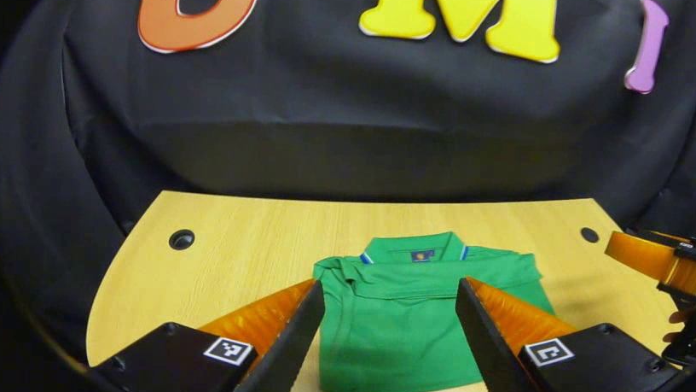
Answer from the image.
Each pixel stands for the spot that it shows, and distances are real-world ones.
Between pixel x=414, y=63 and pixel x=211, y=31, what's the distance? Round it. 33 cm
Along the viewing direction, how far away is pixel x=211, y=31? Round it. 31 cm
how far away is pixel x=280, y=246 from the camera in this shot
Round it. 43 cm
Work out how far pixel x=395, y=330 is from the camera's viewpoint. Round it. 28 cm
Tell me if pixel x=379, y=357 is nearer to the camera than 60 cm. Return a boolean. True
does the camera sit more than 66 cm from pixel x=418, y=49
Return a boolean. False
